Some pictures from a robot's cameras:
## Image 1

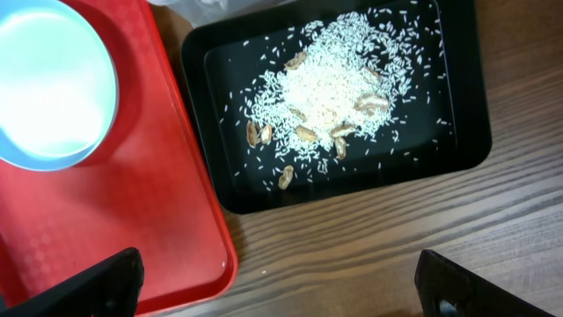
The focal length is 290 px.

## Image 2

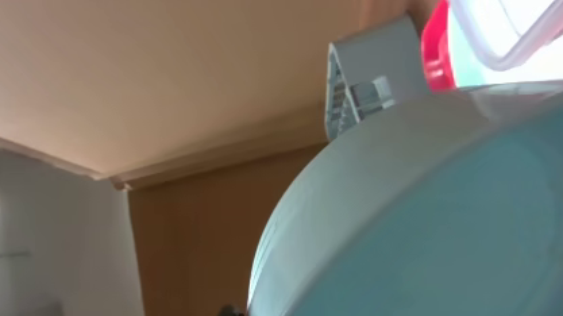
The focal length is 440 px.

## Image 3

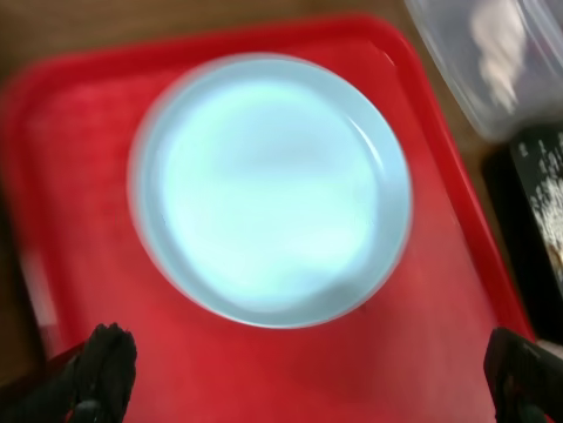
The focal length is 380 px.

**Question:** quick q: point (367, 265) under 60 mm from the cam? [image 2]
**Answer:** No

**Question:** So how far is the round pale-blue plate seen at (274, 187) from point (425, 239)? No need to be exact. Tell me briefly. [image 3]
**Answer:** 123 mm

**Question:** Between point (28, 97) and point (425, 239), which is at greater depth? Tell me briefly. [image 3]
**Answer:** Point (425, 239) is farther.

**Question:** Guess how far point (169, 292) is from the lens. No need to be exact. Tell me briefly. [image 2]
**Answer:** The depth is 1229 mm.

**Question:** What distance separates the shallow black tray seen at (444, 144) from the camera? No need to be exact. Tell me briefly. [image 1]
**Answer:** Estimated at 303 mm.

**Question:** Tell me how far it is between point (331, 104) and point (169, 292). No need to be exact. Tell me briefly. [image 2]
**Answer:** Looks like 745 mm.

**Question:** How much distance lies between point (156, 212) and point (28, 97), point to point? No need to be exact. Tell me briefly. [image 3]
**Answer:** Best guess: 105 mm.

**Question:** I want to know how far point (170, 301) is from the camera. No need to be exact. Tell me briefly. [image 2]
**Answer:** 1223 mm or so.

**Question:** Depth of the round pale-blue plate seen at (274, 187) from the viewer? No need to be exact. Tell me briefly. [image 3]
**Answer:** Its depth is about 271 mm.

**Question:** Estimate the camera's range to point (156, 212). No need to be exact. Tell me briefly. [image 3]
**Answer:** Close to 253 mm.

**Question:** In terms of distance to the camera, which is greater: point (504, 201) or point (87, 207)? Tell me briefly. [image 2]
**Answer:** Point (87, 207) is further.

